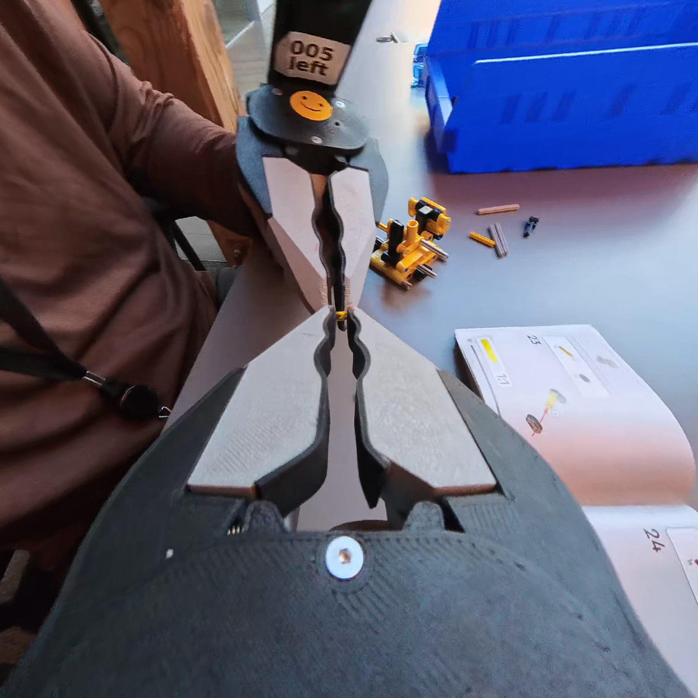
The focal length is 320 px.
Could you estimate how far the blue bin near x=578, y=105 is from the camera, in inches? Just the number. 11.1
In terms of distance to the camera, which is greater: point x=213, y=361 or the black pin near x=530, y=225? black pin near x=530, y=225
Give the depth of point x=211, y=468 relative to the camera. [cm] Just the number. 6.8
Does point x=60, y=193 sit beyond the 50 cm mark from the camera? No.
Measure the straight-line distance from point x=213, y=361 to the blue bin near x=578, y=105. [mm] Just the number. 387
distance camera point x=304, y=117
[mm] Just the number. 185
